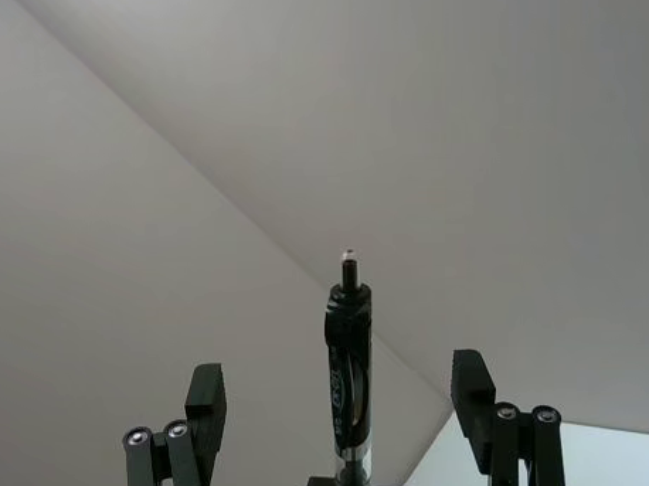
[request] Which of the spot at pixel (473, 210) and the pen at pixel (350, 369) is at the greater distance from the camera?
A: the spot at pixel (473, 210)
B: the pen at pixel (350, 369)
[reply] A
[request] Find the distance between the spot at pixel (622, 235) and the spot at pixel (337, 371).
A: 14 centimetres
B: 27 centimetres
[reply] B
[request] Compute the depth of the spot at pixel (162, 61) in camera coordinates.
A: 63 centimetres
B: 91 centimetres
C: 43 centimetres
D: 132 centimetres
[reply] A
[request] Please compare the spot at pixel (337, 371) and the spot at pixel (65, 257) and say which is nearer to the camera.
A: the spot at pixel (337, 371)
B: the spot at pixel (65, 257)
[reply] A
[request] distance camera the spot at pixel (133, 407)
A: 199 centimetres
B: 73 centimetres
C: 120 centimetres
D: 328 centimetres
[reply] B
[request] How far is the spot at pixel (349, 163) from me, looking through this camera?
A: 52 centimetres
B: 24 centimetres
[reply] A
